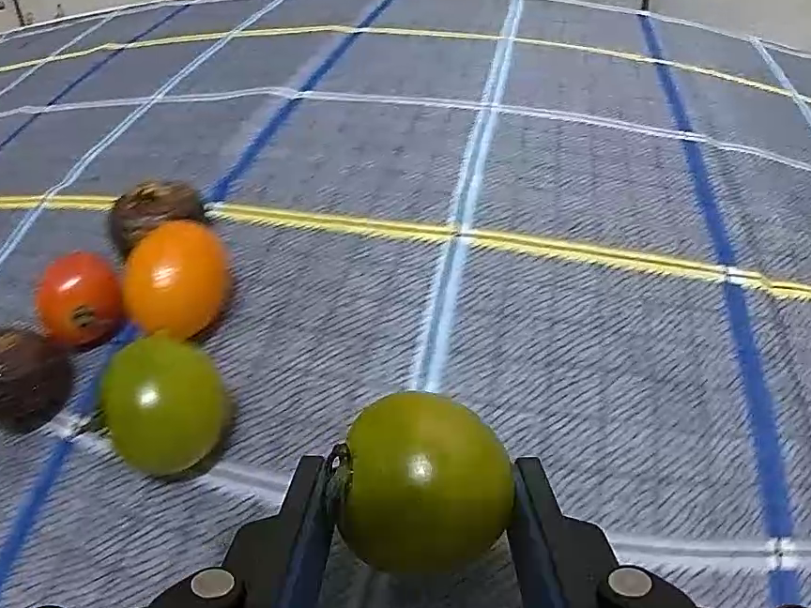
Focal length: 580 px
What does the green tomato at (429, 498) measure across?
(A) 0.03 metres
(B) 0.02 metres
(C) 0.05 metres

(A) 0.03 metres

How far off is the green tomato at (429, 498) from the orange tomato at (178, 266)?
(A) 0.05 metres
(B) 0.11 metres

(B) 0.11 metres

